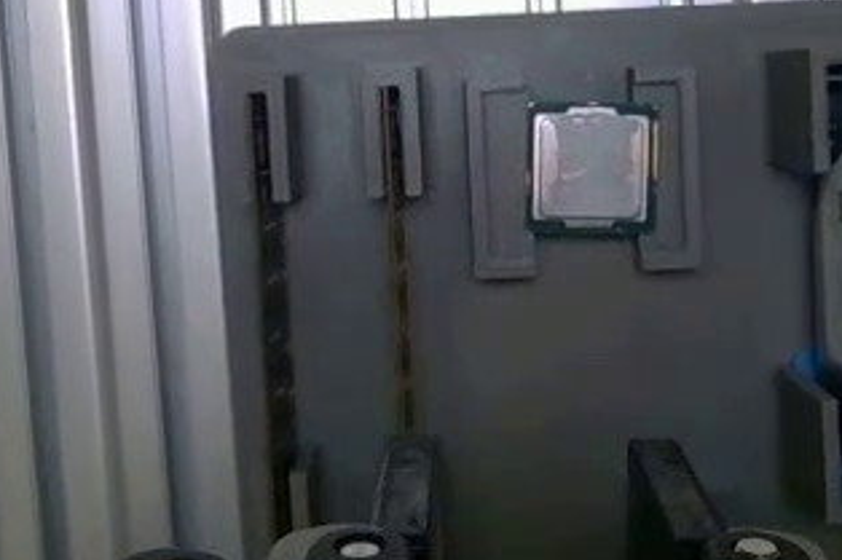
- If an object sitting exactly at the photo's centre swapped places with the processor chip @ (588, 170), which way would that object move, right or left?
A) left
B) right
- B
- If the photo were cut vertically halfway between the processor chip @ (588, 170) and the green card @ (400, 296), would the green card @ (400, 296) be on the right or left piece?
A) right
B) left
- B
